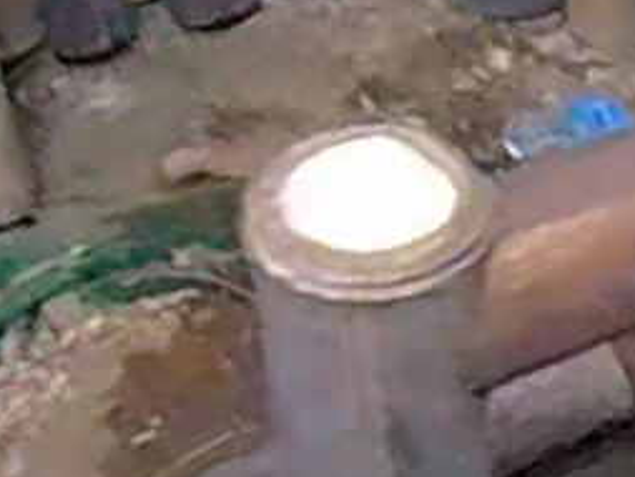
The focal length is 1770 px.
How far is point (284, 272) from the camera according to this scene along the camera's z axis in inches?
19.51

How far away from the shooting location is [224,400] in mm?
1063

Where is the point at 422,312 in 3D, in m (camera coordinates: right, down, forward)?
(0.030, 0.021, 0.500)

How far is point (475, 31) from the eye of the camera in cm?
136.4

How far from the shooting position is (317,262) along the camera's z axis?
0.495m

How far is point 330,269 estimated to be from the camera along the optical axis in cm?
49.5

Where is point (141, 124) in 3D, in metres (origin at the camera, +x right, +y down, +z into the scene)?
(-0.135, -0.087, 1.364)

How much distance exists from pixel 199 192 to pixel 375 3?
280mm

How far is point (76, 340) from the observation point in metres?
1.110

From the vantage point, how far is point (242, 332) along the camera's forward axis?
1107 millimetres

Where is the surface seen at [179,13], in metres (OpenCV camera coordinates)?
(-0.104, -0.169, 1.345)

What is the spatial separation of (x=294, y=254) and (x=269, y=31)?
87.7 centimetres

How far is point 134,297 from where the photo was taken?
1.127m

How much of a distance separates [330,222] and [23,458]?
23.64 inches

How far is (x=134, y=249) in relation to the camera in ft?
3.749
